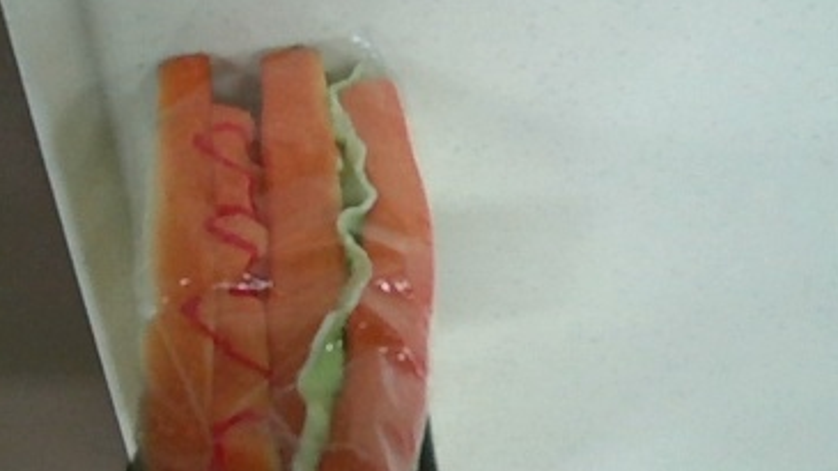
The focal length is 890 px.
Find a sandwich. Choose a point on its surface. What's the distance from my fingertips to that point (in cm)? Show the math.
Where the fingertips would meet: pixel (300, 437), depth ≈ 16.3 cm
Sandwich: pixel (281, 371), depth ≈ 12.5 cm
Ahead = object depth - fingertip depth = 12.5 - 16.3 = -3.8 cm
Right of the fingertips ≈ 0.0 cm
Down from the fingertips ≈ -2.2 cm
Distance = √(ahead² + right² + down²) = √((-3.8)² + 0.0² + (-2.2)²) = 4.4 cm
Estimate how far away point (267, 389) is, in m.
0.122
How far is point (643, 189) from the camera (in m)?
0.199
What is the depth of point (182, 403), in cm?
12.2
